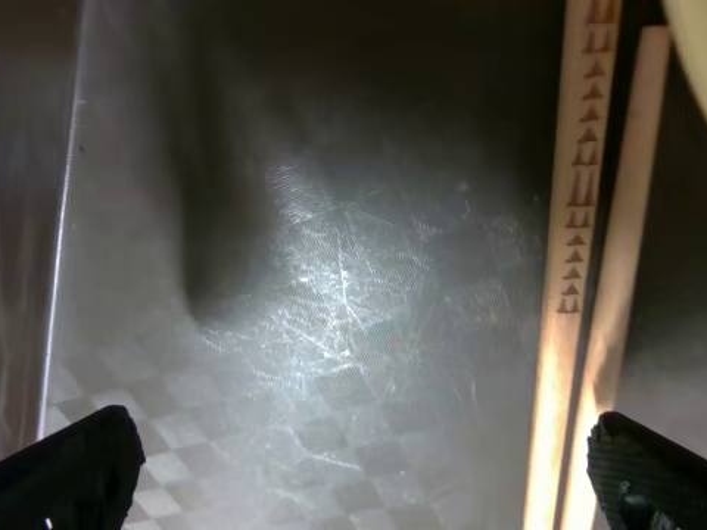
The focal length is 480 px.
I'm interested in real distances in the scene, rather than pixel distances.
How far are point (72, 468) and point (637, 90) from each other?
0.11 m

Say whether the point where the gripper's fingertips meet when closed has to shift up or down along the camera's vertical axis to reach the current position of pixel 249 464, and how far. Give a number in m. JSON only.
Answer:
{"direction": "down", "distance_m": 0.024}

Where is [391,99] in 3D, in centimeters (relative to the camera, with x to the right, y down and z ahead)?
(0.7, -3.0, 8.7)

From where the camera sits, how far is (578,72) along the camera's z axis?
8.0 centimetres

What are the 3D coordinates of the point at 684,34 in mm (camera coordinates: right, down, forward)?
(52, -36, 74)

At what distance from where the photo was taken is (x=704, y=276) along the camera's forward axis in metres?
0.09

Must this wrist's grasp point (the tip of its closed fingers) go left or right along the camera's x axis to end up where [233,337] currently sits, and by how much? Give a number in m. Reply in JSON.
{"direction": "left", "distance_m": 0.030}

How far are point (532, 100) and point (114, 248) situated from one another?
94 mm

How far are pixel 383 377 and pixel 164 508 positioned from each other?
9.2 centimetres

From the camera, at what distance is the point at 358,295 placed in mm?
107

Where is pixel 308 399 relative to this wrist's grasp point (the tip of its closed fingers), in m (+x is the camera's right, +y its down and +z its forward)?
(-0.012, 0.001, 0.028)

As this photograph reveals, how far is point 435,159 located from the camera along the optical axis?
0.09 meters

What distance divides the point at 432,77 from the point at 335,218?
0.03 metres

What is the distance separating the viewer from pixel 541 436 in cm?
11.7

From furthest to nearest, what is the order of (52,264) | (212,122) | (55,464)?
1. (52,264)
2. (212,122)
3. (55,464)

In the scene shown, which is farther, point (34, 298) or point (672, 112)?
point (34, 298)

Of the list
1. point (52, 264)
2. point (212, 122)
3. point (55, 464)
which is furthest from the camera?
point (52, 264)

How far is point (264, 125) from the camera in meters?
0.09

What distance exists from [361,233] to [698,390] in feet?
0.28

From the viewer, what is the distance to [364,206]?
9.8 cm

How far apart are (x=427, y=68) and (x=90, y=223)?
80mm

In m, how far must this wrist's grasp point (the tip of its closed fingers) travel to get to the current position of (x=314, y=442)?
0.04

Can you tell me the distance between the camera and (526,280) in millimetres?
100

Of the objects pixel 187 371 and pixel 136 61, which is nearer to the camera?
pixel 136 61

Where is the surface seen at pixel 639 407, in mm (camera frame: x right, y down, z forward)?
(68, 34, 111)

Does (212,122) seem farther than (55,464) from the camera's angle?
Yes

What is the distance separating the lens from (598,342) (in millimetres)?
103
